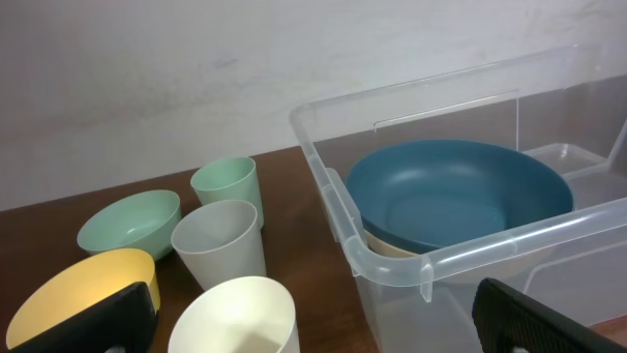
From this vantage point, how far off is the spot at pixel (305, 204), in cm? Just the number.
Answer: 45.9
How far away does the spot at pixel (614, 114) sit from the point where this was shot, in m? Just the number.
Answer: 0.394
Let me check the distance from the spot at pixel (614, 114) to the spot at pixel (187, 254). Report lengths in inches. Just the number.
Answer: 19.6
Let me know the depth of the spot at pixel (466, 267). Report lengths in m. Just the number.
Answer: 0.155
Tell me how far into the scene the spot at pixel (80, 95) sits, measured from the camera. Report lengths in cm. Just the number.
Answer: 54.5
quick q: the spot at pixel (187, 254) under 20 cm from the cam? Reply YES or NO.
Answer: NO
